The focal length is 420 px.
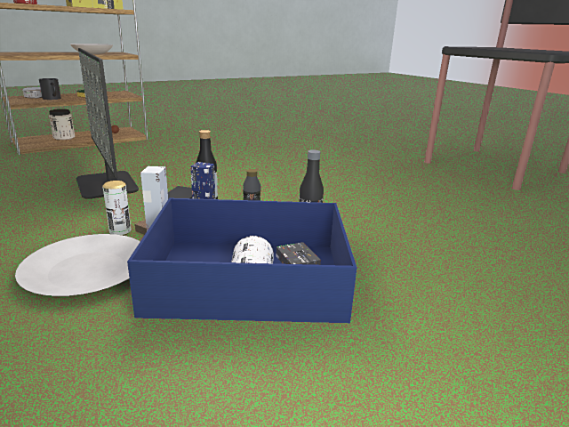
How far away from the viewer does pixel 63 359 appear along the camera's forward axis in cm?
67.6

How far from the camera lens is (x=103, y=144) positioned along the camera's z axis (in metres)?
1.262

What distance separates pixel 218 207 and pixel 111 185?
27.0 cm

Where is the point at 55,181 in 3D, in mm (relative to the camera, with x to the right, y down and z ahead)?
(-772, -106, 1421)

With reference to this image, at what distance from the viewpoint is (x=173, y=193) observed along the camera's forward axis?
123.4cm

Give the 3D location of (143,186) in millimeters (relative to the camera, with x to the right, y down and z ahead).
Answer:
(-313, -60, 937)

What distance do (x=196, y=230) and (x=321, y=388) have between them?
0.528 meters

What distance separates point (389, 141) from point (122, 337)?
1708mm

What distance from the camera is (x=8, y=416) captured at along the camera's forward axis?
57.5 cm

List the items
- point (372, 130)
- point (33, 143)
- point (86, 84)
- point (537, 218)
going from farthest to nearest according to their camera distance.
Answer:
point (372, 130) → point (33, 143) → point (86, 84) → point (537, 218)

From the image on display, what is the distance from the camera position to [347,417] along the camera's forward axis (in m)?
0.594

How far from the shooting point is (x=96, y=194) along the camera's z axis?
1.304 meters

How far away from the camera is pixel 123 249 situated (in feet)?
3.254

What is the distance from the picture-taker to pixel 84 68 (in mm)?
1382

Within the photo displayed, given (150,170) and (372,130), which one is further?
(372,130)

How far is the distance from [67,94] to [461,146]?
6.157 feet

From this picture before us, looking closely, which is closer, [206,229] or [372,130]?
[206,229]

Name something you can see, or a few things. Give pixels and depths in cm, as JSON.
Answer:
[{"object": "box", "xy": [297, 254], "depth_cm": 95.9}, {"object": "plate", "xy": [77, 265], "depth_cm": 93.1}, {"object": "monitor", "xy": [100, 129], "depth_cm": 127.6}, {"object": "can", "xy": [116, 207], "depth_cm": 104.0}]
